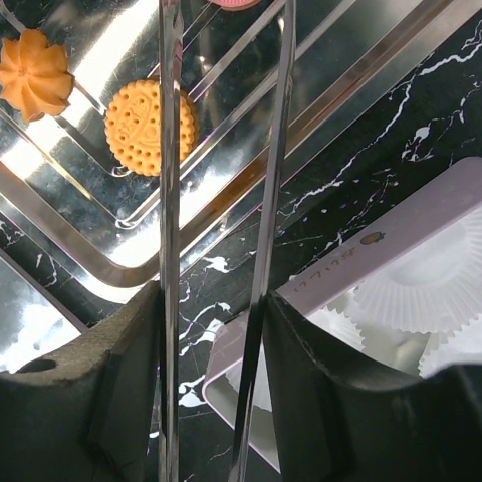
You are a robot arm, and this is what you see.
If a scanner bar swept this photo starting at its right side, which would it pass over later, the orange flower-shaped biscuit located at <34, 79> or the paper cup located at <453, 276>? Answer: the orange flower-shaped biscuit
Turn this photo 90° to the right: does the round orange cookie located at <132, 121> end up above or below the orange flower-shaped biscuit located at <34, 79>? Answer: below
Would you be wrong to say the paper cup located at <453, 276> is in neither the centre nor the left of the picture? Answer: no
